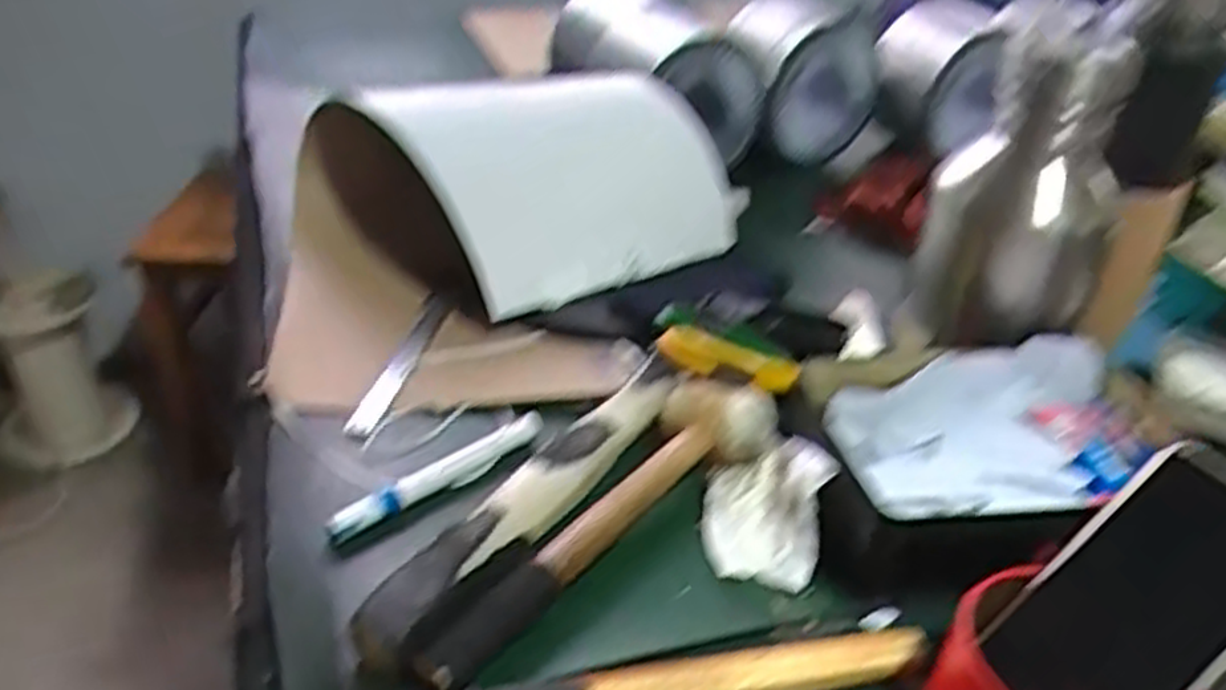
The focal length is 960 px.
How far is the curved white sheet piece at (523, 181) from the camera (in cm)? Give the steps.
Opposite edges: (347, 213), (732, 186)
True span across the line of sight: about 31.1 cm
Span in pixels = sqrt((732 - 347)^2 + (213 - 186)^2) = 386 px
Depth = focal length * true span / span in pixels = 960 * 31.1 / 386 = 77.3 cm
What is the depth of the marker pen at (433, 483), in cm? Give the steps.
Opposite edges: (328, 536), (542, 425)
True span across the line of sight: about 14.3 cm
Span in pixels = sqrt((542 - 328)^2 + (536 - 425)^2) = 241 px
Depth = focal length * true span / span in pixels = 960 * 14.3 / 241 = 57.0 cm
